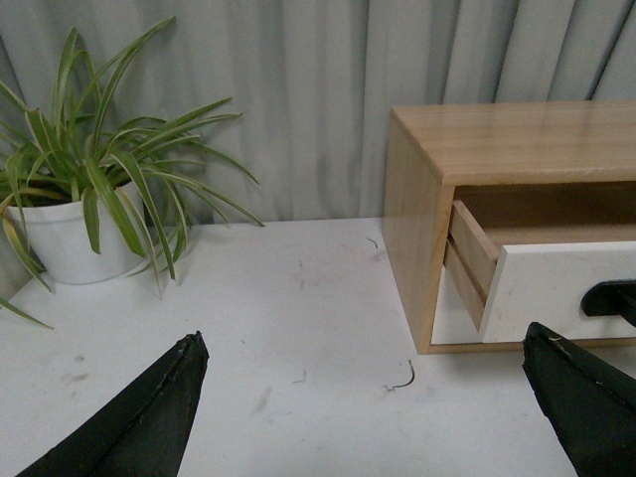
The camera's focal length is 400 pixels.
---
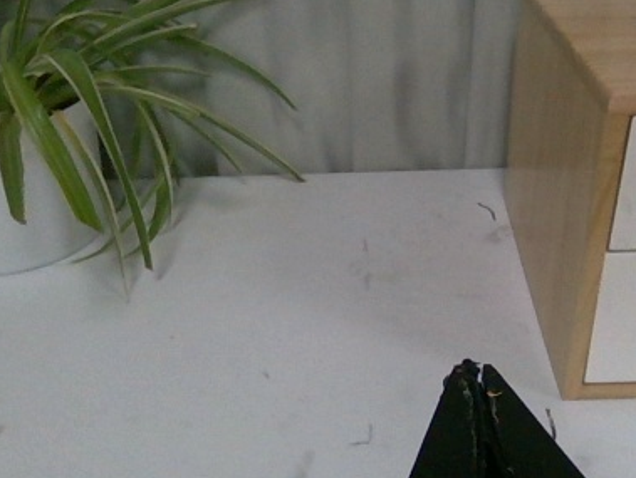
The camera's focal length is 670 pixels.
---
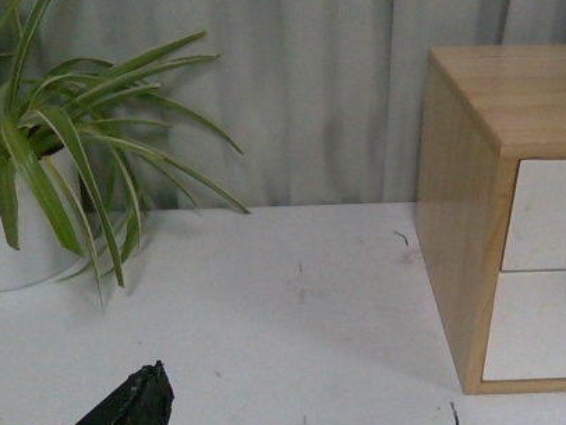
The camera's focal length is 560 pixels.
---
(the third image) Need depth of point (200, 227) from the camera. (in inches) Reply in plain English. Looks like 26.2 in.
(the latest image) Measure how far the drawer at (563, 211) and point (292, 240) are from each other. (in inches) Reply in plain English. Just about 13.5 in.
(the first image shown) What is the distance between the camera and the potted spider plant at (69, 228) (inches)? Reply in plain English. Its depth is about 19.1 in.
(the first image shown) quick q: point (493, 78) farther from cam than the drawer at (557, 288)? Yes.
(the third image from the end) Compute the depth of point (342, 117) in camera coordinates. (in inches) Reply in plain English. Roughly 23.6 in.
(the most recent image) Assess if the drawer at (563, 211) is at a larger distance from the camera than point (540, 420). No.
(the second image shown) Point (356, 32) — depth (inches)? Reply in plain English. About 23.8 in from the camera.
